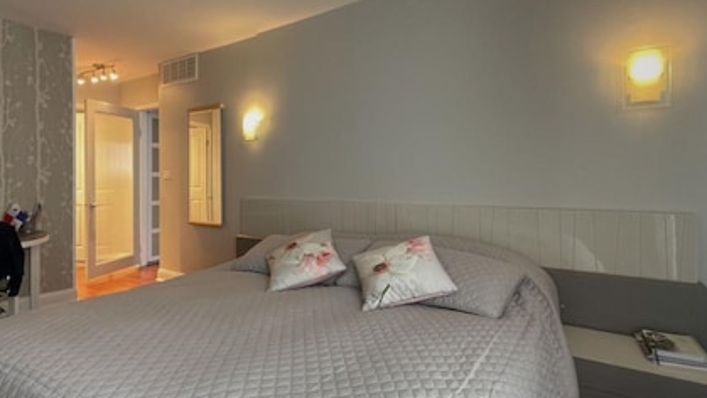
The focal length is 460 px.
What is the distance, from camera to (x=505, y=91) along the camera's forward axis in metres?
2.67

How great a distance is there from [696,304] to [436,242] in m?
1.22

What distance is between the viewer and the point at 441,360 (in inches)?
52.0

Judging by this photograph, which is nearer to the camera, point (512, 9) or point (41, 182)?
point (512, 9)

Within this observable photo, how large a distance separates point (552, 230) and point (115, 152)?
4.81 meters

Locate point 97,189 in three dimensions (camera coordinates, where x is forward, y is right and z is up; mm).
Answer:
(5086, -2862, 96)

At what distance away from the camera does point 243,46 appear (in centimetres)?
405

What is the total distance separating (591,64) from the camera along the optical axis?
242cm

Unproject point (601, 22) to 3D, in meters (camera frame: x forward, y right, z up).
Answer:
(2.40, 1.24, 0.88)

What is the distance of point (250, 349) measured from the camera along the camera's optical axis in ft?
4.54

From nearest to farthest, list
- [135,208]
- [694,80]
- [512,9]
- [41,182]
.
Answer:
[694,80] < [512,9] < [41,182] < [135,208]

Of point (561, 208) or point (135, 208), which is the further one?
point (135, 208)

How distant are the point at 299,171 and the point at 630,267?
230 centimetres

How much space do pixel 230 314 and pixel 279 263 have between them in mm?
647

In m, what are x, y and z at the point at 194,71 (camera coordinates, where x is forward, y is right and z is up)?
(4.47, -1.53, 1.21)

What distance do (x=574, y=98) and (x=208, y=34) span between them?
296 centimetres

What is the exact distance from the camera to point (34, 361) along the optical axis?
1.26 metres

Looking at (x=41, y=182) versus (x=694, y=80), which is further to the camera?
(x=41, y=182)

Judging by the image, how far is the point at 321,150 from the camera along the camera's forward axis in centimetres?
349

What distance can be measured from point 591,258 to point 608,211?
25 centimetres

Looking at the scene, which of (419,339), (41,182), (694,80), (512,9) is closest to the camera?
(419,339)

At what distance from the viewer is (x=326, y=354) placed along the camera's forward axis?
1356mm

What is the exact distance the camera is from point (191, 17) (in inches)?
142
